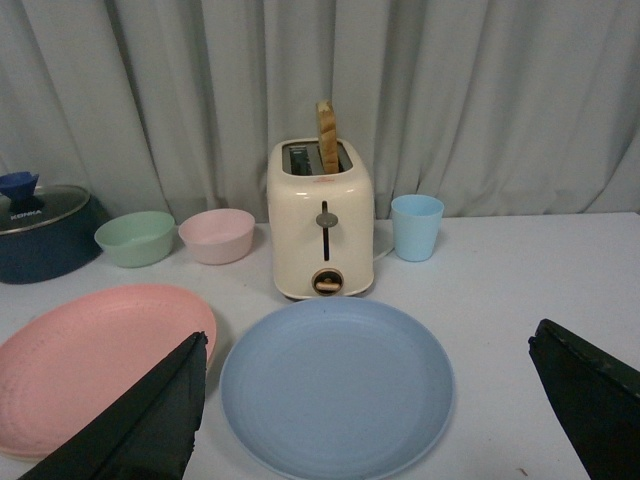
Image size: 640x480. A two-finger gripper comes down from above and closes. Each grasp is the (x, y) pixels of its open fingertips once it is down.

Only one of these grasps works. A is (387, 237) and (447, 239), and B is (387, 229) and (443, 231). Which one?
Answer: B

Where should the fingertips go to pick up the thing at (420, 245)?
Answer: [[385, 228], [444, 234]]

